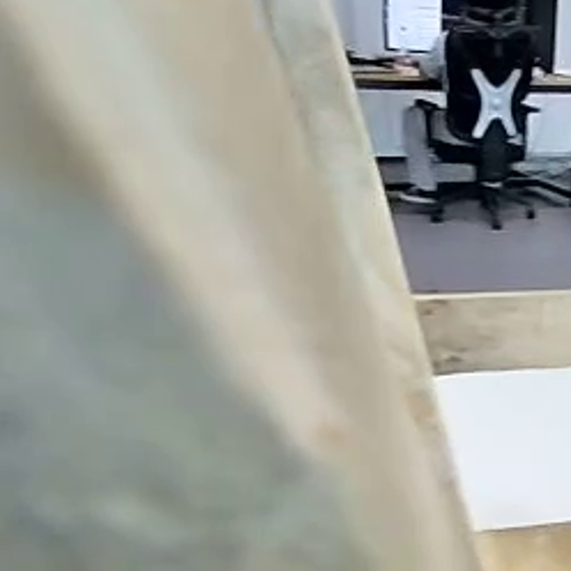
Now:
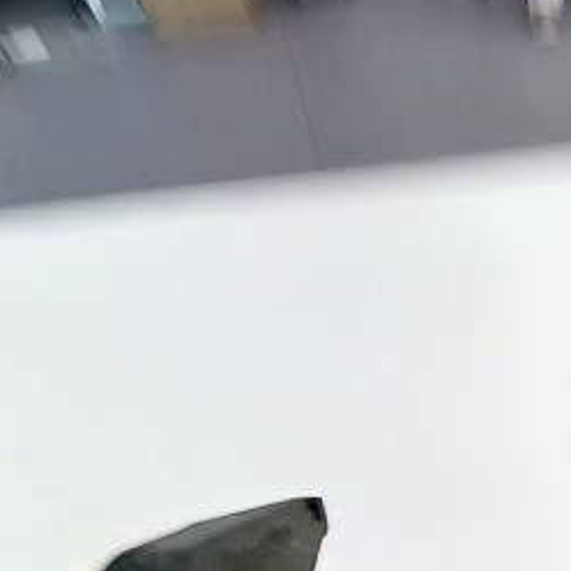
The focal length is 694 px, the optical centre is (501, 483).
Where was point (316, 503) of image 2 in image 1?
moved
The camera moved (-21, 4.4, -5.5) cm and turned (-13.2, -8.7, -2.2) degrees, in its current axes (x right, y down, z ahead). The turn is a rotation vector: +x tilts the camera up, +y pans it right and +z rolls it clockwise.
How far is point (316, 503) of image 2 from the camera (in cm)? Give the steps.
In image 1: it moved, so can't triangulate
Depth ~ 10.1 cm
